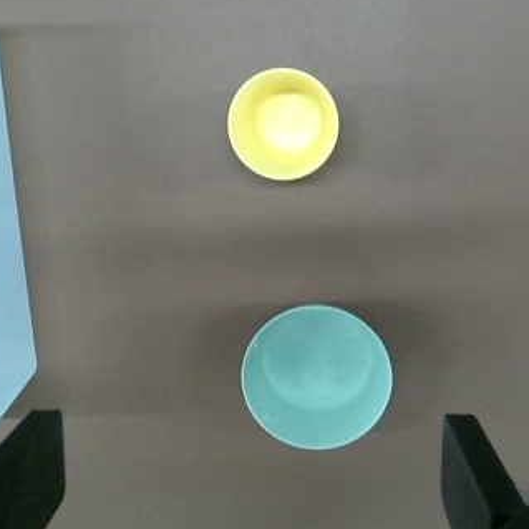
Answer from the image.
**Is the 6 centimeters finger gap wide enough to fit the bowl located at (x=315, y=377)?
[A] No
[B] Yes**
[A]

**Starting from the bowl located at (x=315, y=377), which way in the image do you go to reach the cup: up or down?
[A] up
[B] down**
[A]

